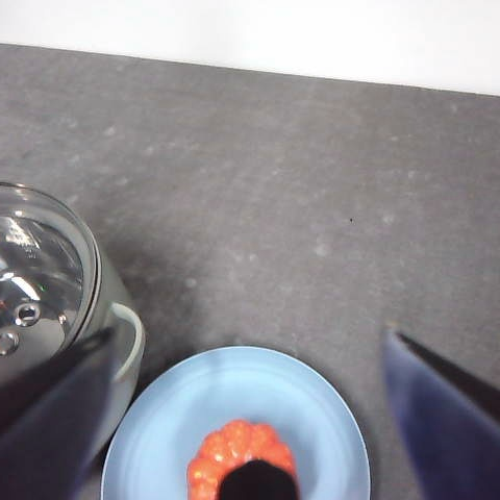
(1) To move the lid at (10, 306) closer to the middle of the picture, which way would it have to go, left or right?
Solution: Right.
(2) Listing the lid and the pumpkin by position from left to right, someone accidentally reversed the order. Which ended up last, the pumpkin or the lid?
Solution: The lid.
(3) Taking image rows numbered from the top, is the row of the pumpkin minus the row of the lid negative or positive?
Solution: Positive.
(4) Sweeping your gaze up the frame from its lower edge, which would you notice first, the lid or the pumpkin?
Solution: The pumpkin.
